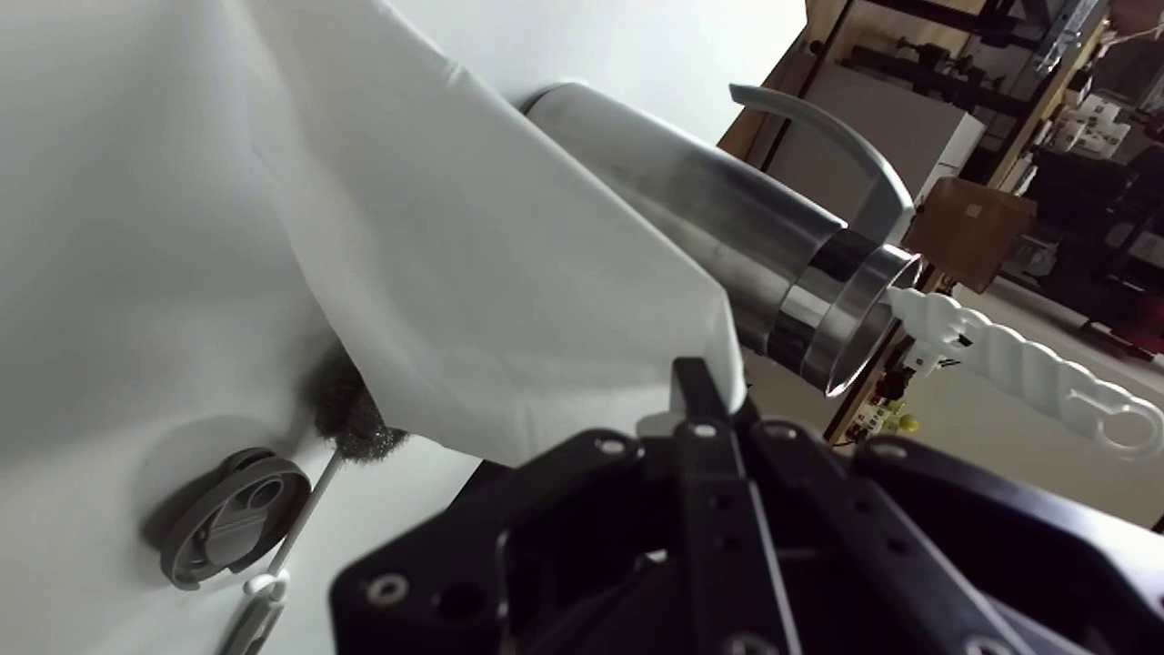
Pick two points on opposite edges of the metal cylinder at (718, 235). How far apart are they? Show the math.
Actual size ≈ 21.0 cm
Endpoints: (550, 137), (883, 332)
Size in the image = sqrt((883 - 550)^2 + (332 - 137)^2) = 386 px
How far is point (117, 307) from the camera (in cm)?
29.2
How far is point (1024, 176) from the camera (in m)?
2.65
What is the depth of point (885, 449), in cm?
12.1
